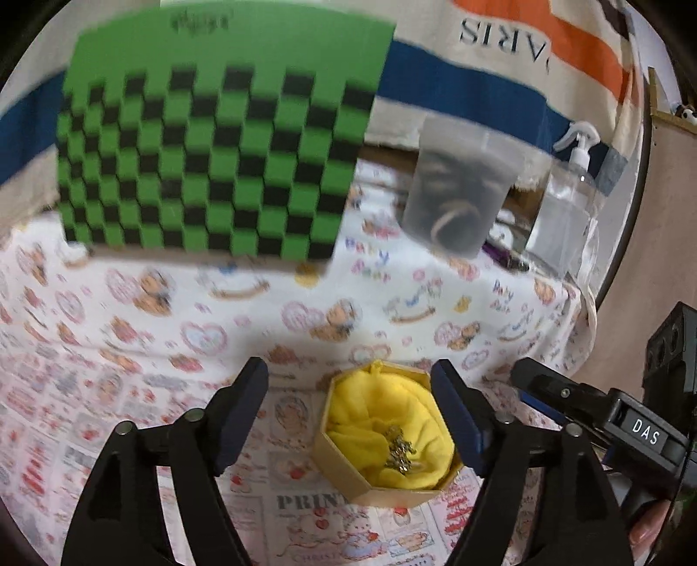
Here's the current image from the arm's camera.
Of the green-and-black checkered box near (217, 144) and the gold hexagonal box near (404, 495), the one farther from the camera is the gold hexagonal box.
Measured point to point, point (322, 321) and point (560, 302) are 0.274 meters apart.
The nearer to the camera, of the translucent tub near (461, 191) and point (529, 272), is the translucent tub near (461, 191).
